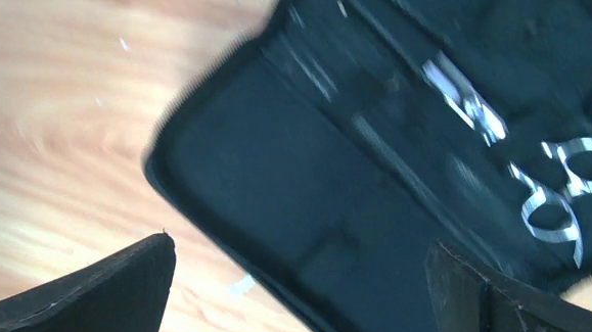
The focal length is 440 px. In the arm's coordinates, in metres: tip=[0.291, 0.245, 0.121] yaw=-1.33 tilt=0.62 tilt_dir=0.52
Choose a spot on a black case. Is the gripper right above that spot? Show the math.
Black case: pixel (321, 160)
Where the gripper would land: (340, 179)
Error right in the image: about -0.011 m
Error up in the image: about 0.009 m
Image right, in the arm's axes = (cos(yaw), sin(yaw)) = (cos(-1.33), sin(-1.33)) = (0.238, -0.971)
Image up, in the arm's axes = (-sin(yaw), cos(yaw)) = (0.971, 0.238)
Move = error right * image right + error up * image up = -0.011 * (0.238, -0.971) + 0.009 * (0.971, 0.238) = (0.006, 0.013) m
Goal = tip + move = (0.291, 0.245) + (0.006, 0.013) = (0.297, 0.258) m
Length of the move = sqrt(0.006^2 + 0.013^2) = 0.014 m
Lined up (within 0.02 m)? 0.014 < 0.02, so yes
